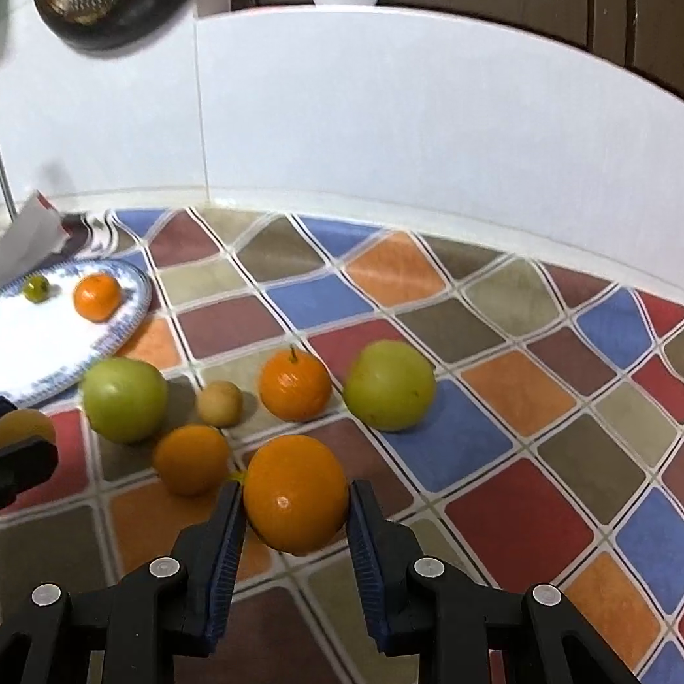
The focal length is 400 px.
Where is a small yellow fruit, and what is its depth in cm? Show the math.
Pixel: (218, 403)
Edge pixels: (196, 403), (242, 403)
Size in the image = 242 − 196 = 46 px
Actual size ≈ 2.6 cm
Depth = focal length × actual size ÷ size in the image = 400 × 2.6 ÷ 46 = 22.6 cm
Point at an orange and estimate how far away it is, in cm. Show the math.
Pixel: (294, 486)
Edge pixels: (243, 495), (347, 495)
Size in the image = 347 − 243 = 104 px
Actual size ≈ 2.9 cm
Depth = focal length × actual size ÷ size in the image = 400 × 2.9 ÷ 104 = 11.2 cm
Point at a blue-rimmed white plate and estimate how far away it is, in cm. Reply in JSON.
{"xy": [19, 350], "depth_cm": 28.5}
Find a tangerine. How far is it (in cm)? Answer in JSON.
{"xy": [98, 294], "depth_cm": 29.0}
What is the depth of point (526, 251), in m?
0.307
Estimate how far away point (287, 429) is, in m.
0.227
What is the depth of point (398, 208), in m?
0.339
